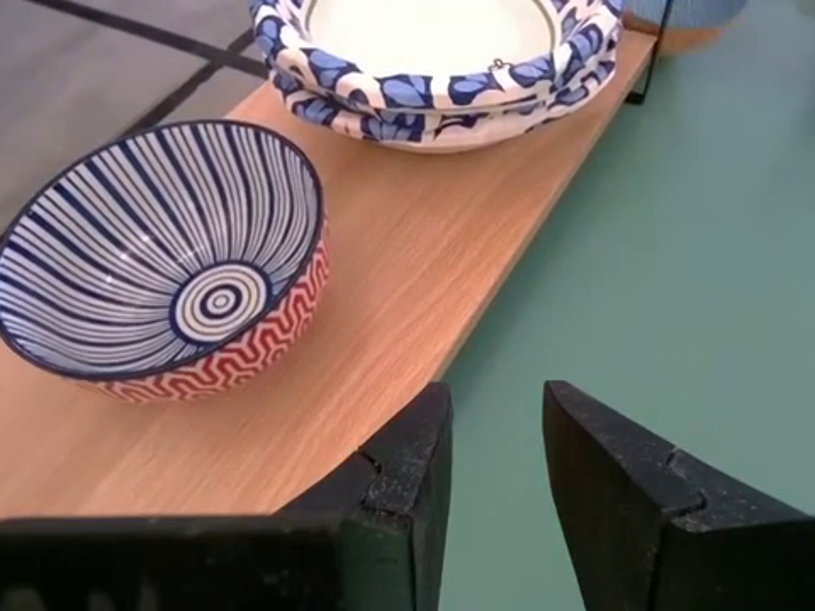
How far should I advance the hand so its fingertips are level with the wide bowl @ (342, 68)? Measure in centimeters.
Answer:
Approx. 15.2 centimeters.
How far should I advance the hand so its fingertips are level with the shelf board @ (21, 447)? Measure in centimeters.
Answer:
Approx. 9.4 centimeters.
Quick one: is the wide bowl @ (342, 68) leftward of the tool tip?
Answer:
yes
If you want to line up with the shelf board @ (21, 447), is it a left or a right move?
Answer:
Going by the photo, left.
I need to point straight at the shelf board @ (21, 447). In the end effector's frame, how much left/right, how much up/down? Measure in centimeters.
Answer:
Shift 18.5 centimeters left and 7.4 centimeters down.
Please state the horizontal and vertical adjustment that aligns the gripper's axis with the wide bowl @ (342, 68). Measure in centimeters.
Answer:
It's 5.4 centimeters left and 7.2 centimeters up in the gripper's frame.
